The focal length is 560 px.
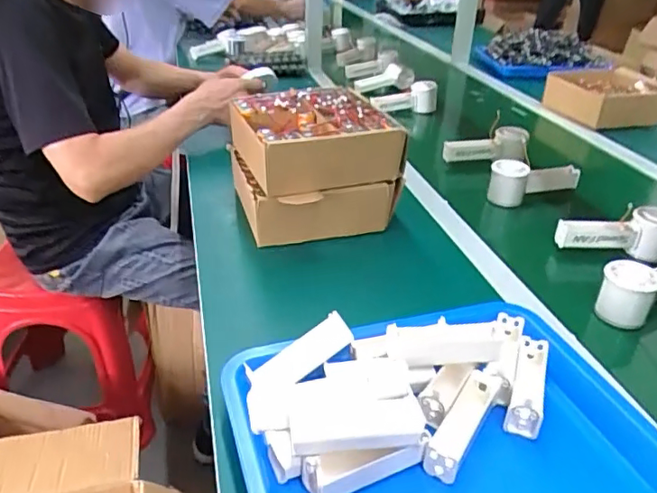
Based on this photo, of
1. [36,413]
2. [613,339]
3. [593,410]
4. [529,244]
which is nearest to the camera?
[593,410]

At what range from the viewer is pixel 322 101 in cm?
80.5

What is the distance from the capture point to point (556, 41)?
6.291 feet

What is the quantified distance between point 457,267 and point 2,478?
74.0cm

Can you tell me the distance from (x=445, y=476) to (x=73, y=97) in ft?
2.67

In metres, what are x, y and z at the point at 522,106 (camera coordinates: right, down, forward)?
(0.494, -0.356, 1.441)

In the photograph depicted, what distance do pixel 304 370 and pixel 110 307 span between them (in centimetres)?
82.8

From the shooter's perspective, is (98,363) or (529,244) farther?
(98,363)

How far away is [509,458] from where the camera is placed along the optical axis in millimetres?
481

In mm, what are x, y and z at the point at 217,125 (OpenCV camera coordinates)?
(-217, -234, 1079)

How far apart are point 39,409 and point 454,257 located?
91.3 centimetres

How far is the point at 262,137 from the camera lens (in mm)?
705

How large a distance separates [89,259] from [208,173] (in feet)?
1.04

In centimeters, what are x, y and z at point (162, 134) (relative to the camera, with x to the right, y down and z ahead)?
(-27.9, -18.7, 93.2)

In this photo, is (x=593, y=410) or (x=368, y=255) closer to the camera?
(x=593, y=410)

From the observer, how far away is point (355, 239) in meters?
0.79

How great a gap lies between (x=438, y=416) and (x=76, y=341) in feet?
5.04

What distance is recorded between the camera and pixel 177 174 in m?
1.24

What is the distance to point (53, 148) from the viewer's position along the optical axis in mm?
899

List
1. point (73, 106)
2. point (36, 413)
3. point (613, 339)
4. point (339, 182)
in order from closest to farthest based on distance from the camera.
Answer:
point (613, 339)
point (339, 182)
point (73, 106)
point (36, 413)

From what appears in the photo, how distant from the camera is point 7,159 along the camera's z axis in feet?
3.39

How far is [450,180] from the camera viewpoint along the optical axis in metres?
1.08

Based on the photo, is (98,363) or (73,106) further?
(98,363)
